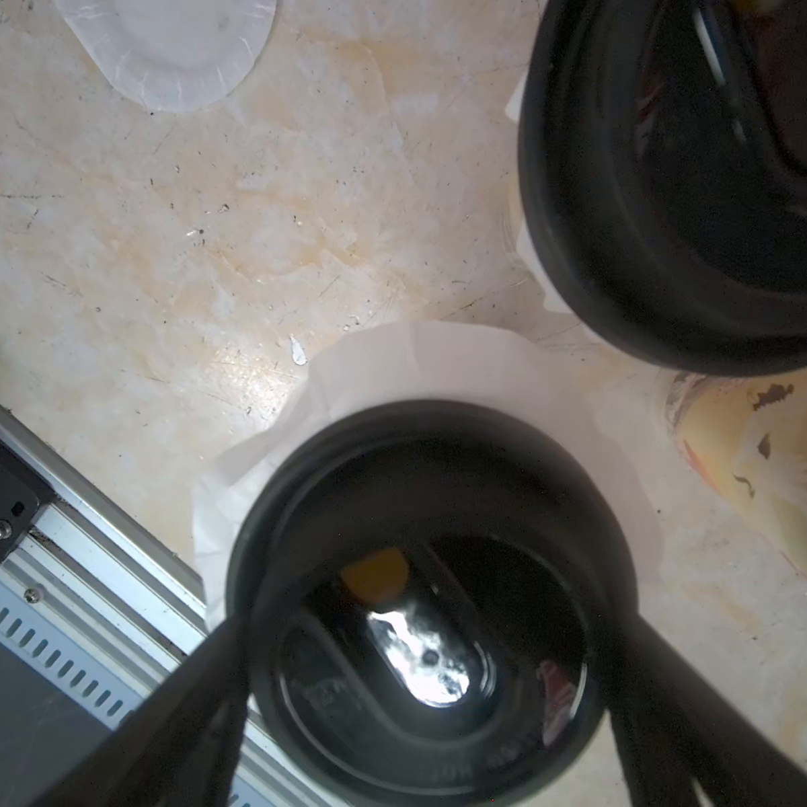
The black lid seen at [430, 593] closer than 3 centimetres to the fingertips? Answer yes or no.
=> Yes.
